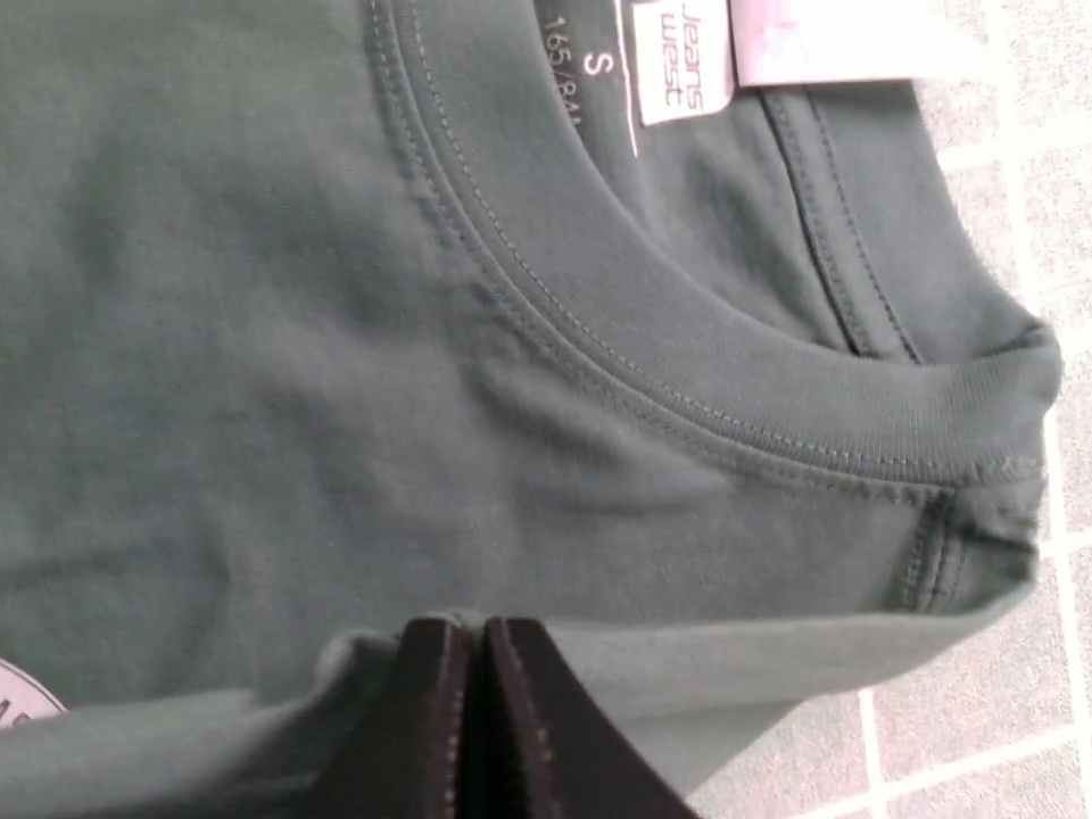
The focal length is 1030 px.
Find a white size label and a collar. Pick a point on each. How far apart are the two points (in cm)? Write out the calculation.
White size label: pixel (685, 58), depth ≈ 18.2 cm
Collar: pixel (714, 377), depth ≈ 18.9 cm
Difference in the image plane ≈ 5.6 cm
Depth difference = 18.9 - 18.2 = 0.7 cm
Straight-line distance = √(difference in the image plane² + depth difference²) = √(5.6² + 0.7²) = 5.6 cm
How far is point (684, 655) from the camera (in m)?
0.184
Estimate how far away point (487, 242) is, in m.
0.179
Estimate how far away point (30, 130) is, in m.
0.164
